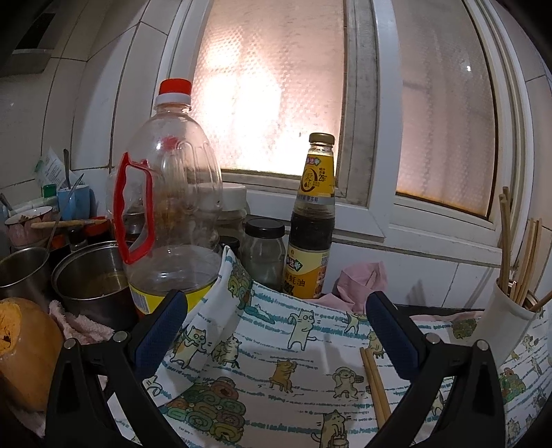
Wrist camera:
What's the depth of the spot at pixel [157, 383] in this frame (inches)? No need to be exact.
approximately 5 in

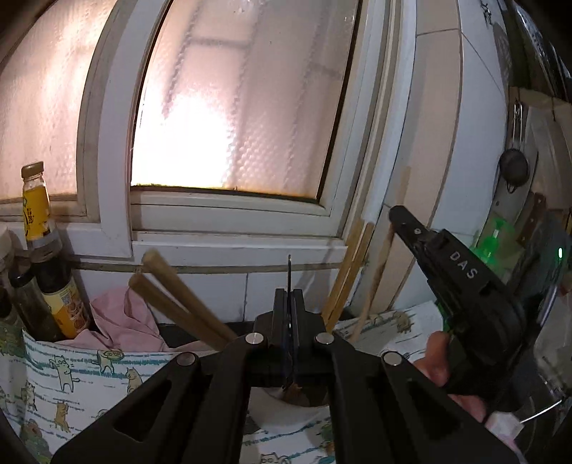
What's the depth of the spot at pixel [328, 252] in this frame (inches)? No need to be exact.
approximately 14 in

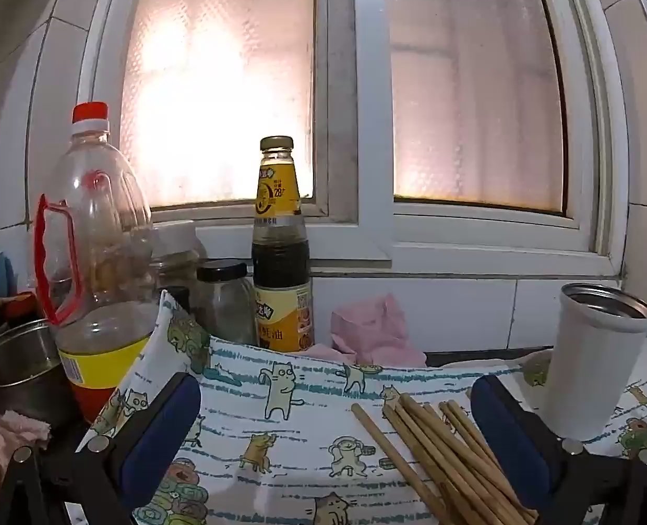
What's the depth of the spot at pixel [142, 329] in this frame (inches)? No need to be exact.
approximately 8 in

